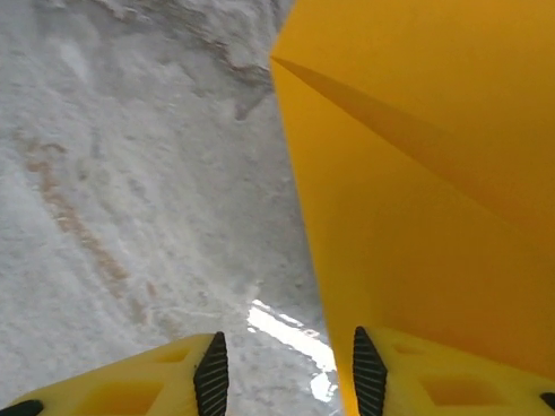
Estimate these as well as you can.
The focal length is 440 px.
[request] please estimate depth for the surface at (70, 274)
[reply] The depth is 15.8 centimetres.
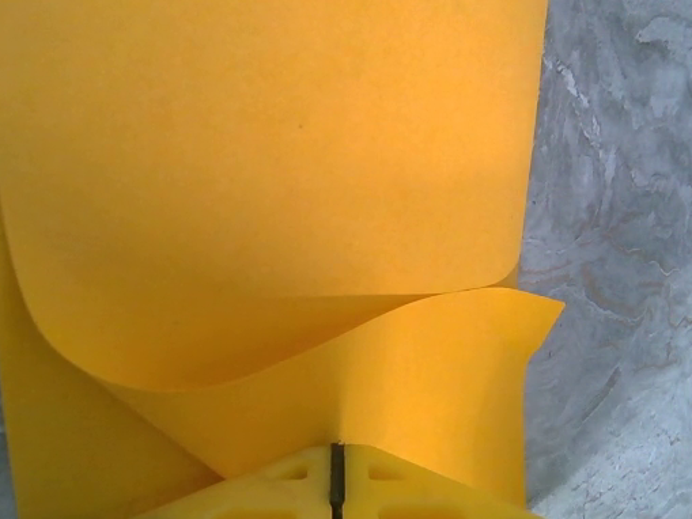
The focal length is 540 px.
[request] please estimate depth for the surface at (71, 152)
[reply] The depth is 5.8 centimetres.
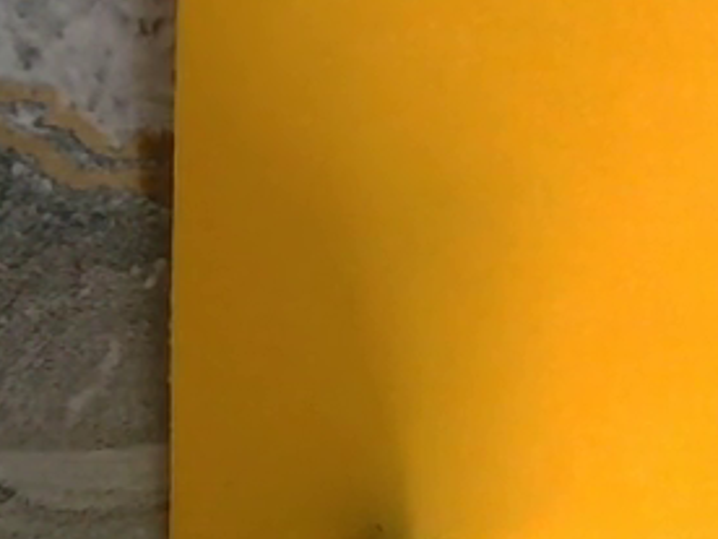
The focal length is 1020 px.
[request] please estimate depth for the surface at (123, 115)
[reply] The depth is 6.9 centimetres.
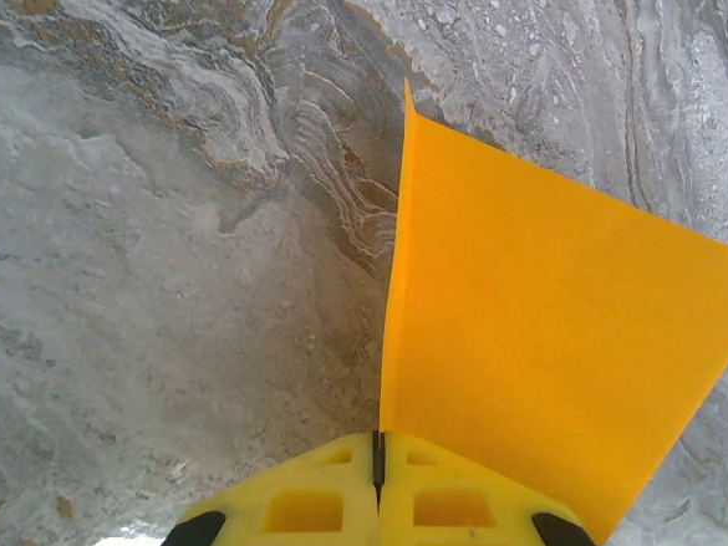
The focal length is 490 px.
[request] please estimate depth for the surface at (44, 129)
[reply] The depth is 8.9 centimetres.
